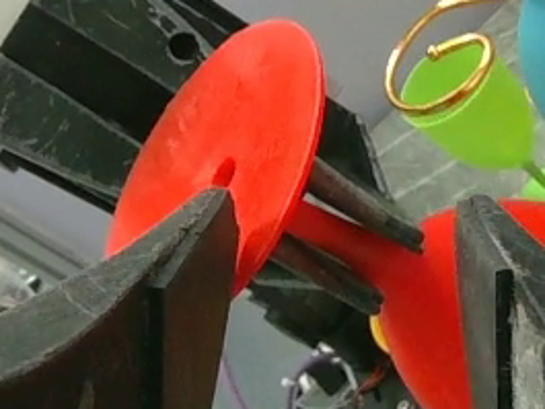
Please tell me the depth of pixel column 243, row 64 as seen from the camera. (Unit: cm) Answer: 18.7
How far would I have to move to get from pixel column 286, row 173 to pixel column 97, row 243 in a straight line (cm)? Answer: 80.8
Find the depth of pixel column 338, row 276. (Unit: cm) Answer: 19.6
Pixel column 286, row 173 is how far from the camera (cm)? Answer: 15.6
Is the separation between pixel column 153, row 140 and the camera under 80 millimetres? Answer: no
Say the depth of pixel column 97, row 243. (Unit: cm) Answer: 94.0
